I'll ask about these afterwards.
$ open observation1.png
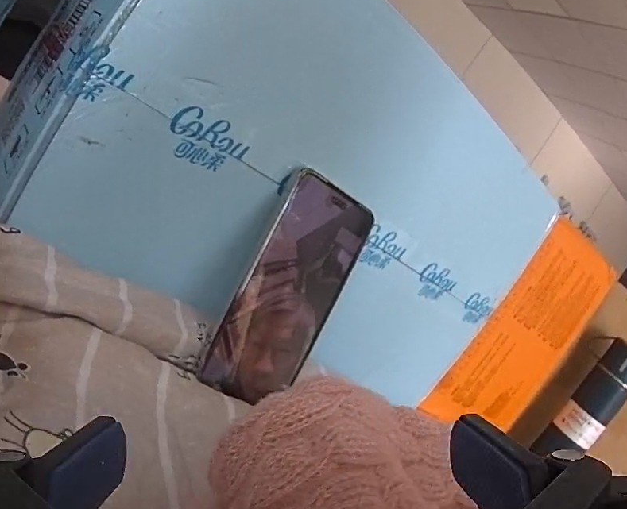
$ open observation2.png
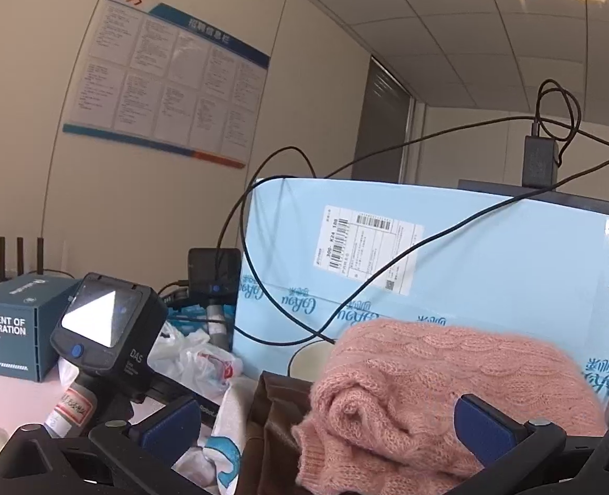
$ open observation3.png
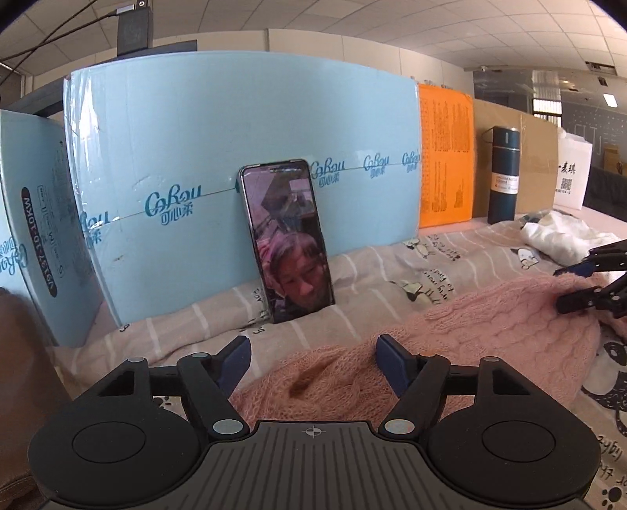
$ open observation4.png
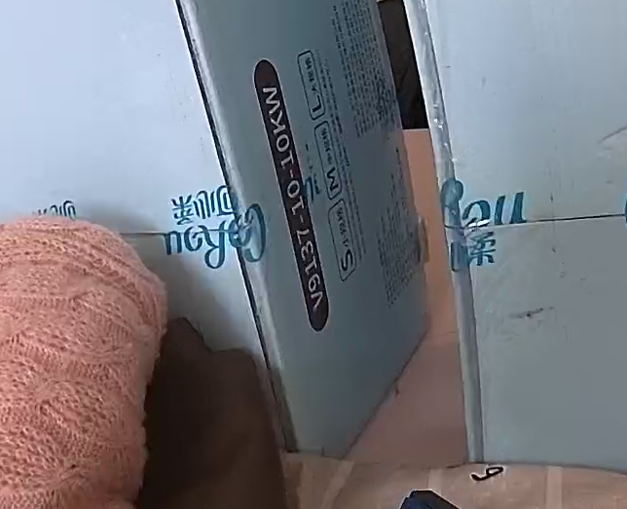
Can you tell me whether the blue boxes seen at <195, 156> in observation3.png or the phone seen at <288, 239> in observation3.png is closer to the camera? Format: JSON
{"answer": "blue boxes"}
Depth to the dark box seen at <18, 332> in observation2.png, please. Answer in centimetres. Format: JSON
{"answer_cm": 37}
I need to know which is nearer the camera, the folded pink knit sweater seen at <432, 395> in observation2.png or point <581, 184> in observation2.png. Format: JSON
{"answer": "folded pink knit sweater seen at <432, 395> in observation2.png"}
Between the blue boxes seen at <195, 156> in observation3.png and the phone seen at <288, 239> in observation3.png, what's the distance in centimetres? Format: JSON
{"answer_cm": 12}
